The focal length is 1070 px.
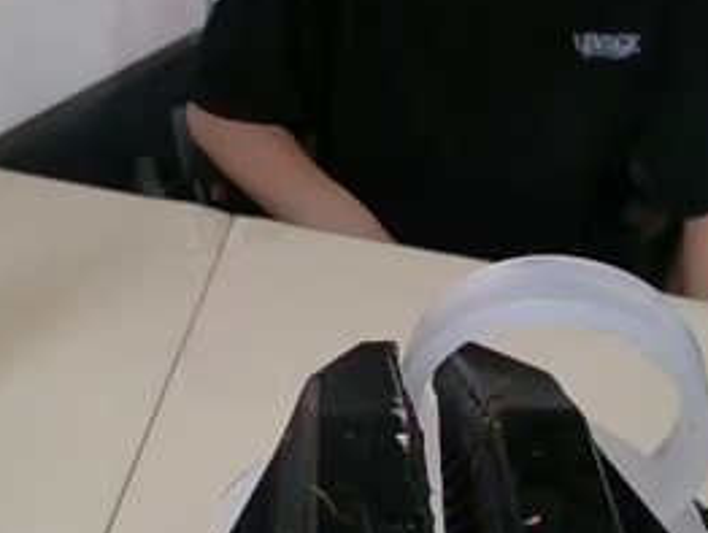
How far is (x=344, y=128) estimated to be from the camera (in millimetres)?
1006

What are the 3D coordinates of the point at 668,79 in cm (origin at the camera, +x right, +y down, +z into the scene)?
(28.3, -16.7, 97.7)

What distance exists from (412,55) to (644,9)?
207 mm

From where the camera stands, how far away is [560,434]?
7.7cm

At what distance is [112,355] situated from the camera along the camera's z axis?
52.6 centimetres

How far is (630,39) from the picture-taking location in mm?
959

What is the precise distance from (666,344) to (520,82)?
0.88 meters

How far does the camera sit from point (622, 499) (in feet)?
0.24

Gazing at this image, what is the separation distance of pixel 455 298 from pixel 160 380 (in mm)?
424

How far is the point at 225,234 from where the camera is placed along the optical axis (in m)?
0.68

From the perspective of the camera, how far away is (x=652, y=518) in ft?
0.24

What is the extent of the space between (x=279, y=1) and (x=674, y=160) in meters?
0.39

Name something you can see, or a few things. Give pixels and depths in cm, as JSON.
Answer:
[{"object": "person", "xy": [536, 47], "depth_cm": 95.8}]

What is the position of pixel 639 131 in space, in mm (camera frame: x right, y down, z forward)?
(265, -125, 1009)

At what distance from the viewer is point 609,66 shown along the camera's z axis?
3.168 feet
